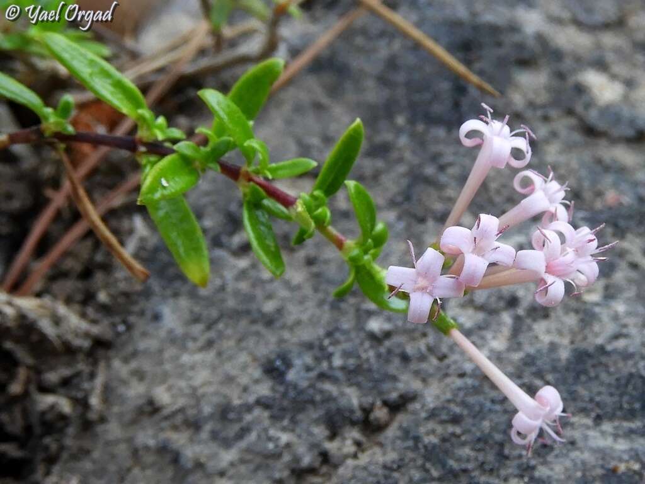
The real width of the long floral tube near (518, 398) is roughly 6 millimetres.
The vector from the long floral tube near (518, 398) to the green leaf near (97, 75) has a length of 64 millimetres.
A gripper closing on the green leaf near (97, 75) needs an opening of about 4 millimetres.
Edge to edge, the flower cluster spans 23 millimetres.
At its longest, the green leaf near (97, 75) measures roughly 16 millimetres.
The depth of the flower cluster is 98 millimetres.
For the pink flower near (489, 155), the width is 8 millimetres.
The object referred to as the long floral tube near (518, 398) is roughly 16 millimetres long.
